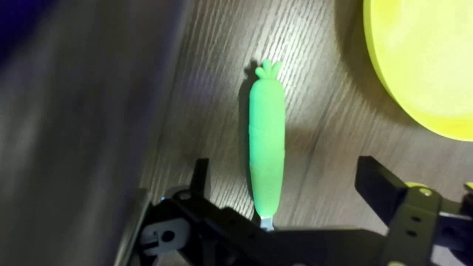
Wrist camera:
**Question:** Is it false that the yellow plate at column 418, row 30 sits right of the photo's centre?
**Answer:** no

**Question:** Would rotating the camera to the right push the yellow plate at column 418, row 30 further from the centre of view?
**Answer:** no

